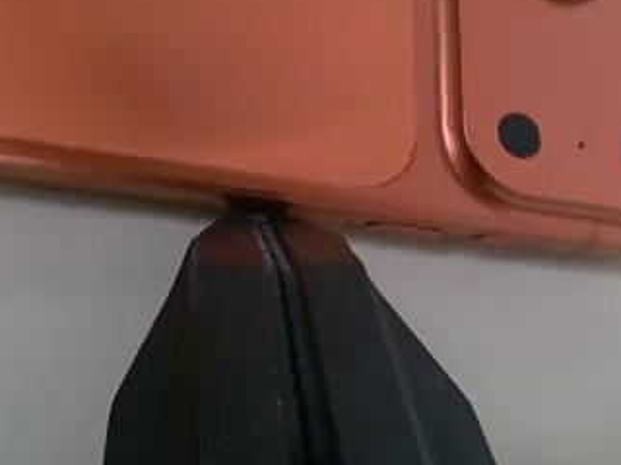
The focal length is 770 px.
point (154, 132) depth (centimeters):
9
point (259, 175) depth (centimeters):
9
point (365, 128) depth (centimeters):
10
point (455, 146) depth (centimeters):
10
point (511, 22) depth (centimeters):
11
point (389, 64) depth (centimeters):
10
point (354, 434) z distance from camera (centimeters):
6
